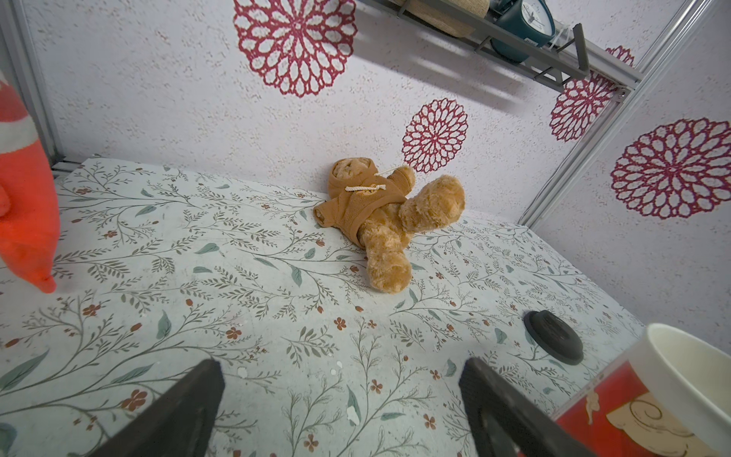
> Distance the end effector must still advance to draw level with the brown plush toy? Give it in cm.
Approx. 32.8cm.
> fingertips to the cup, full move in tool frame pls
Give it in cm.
The move is 18.1cm to the right, 8.4cm down and 2.7cm forward.
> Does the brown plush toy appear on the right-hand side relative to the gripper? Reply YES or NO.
YES.
